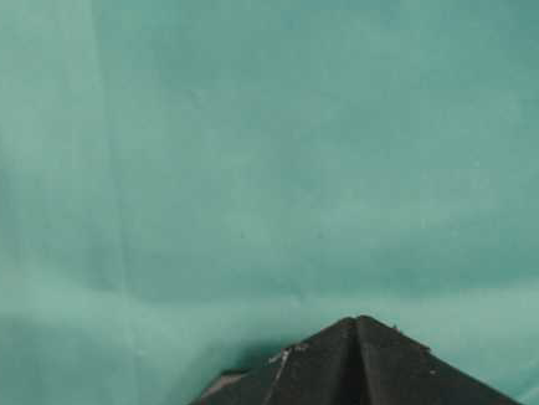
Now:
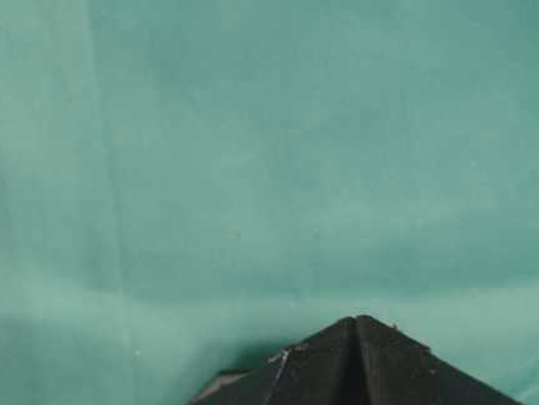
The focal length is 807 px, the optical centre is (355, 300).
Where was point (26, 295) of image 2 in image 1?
[28, 294]
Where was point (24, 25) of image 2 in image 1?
[26, 25]
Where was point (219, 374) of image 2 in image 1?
[221, 374]
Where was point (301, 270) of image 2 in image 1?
[303, 270]
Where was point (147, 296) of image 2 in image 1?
[149, 296]
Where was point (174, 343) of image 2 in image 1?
[176, 343]
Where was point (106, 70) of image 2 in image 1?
[108, 70]
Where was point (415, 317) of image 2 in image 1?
[417, 317]
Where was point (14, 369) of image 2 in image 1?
[16, 369]
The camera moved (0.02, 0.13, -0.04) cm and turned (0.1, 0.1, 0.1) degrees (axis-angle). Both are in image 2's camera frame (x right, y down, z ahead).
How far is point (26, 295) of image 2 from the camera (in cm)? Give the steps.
Match in image 1: (28, 294)
Lens distortion: small
Without the rotation = (28, 294) rotated by (-0.1, -0.1, -0.1) degrees = (26, 296)
Disparity in y = 296 - 295 = 1 px, too small to triangulate
Estimated depth ≈ 44.2 cm
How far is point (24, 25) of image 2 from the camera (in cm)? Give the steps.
Match in image 1: (26, 25)
Lens distortion: small
Without the rotation = (26, 25) rotated by (-0.1, -0.1, -0.1) degrees = (24, 27)
Disparity in y = 27 - 25 = 2 px, too small to triangulate
Estimated depth ≈ 39.3 cm
